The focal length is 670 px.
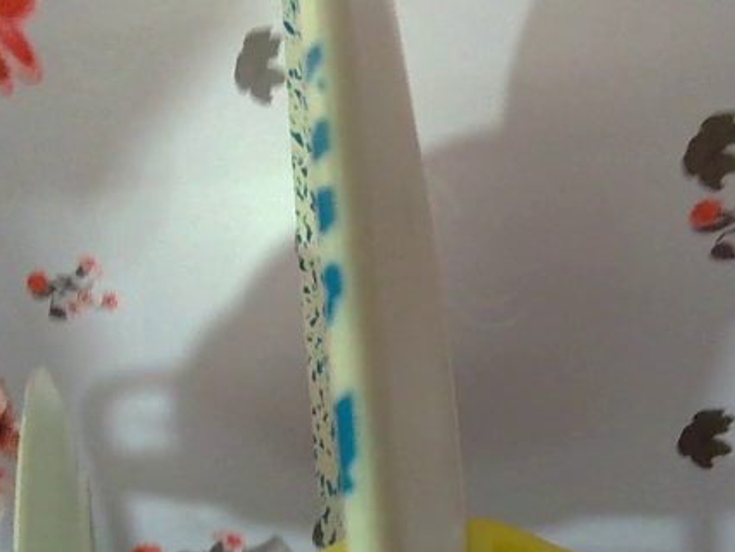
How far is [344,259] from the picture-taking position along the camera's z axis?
6.0cm

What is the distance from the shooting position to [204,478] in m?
0.511

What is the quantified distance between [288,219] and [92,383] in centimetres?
20.8

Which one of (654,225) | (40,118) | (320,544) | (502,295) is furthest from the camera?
(320,544)

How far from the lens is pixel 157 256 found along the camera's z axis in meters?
0.466

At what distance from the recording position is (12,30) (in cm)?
44.5

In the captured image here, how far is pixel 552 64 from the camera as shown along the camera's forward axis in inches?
14.35

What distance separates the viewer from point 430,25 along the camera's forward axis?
37.7 cm

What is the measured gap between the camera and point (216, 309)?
1.530 ft

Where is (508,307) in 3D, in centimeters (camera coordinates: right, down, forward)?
(8.7, 2.0, 41.1)

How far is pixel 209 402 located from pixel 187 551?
0.452 feet

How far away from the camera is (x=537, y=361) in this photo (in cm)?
41.5

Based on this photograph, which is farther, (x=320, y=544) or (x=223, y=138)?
(x=320, y=544)

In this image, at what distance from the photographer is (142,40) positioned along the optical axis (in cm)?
42.5

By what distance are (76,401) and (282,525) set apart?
0.592 ft

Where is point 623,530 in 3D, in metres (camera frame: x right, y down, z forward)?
(0.172, 0.171, 0.433)

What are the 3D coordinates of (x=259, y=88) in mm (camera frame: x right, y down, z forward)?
(-64, -113, 414)

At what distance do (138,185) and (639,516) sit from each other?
39.6 centimetres

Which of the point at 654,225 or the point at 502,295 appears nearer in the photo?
the point at 654,225

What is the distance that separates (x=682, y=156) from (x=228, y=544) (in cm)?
42.5

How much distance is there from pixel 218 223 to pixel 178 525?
24.8cm

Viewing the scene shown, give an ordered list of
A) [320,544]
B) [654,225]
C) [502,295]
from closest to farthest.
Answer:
[654,225]
[502,295]
[320,544]

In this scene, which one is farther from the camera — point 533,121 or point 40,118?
point 40,118
